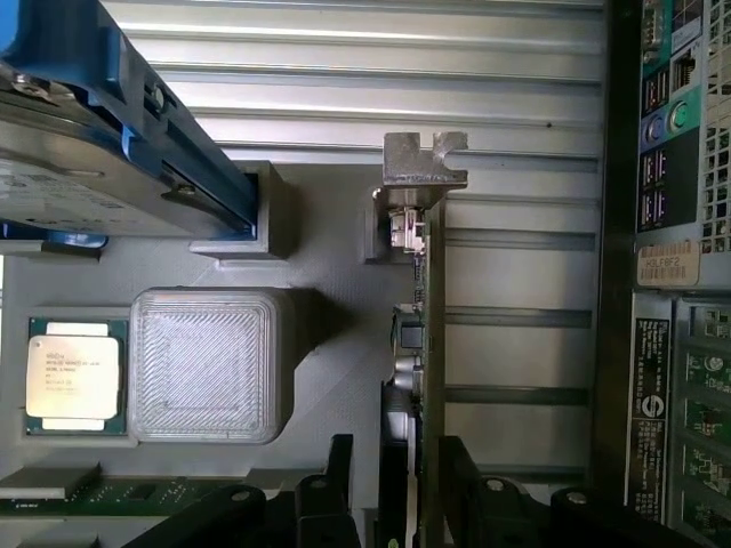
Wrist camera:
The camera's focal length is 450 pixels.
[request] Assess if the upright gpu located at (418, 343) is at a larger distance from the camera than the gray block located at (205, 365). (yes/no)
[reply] Yes
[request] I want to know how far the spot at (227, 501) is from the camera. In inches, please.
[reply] 3.5
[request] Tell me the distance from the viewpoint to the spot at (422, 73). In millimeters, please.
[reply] 232
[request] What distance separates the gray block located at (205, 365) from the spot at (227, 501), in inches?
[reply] 1.2
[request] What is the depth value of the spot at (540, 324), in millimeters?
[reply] 228
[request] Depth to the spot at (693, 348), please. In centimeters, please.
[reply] 20.3
